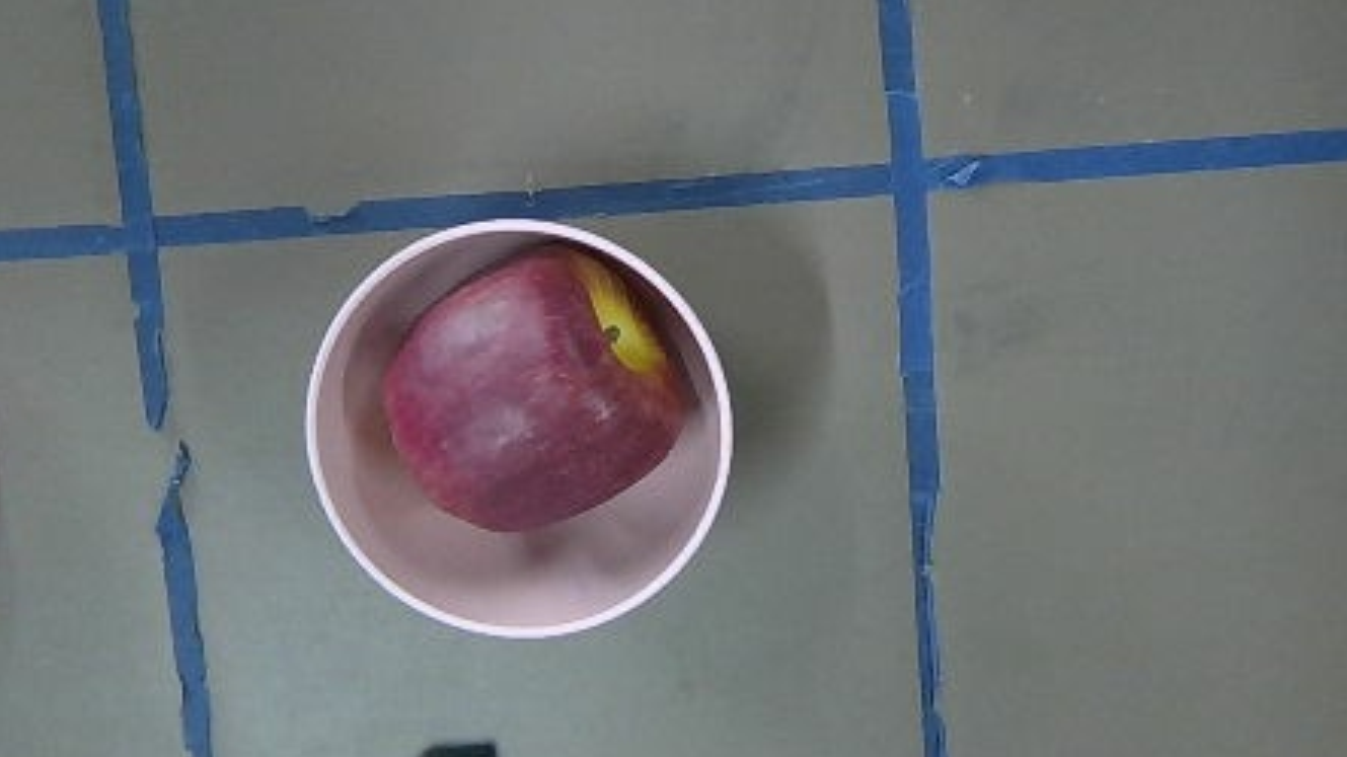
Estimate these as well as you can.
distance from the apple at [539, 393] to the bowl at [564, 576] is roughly 7 cm
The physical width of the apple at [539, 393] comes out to 8 cm.
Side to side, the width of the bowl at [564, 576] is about 12 cm.
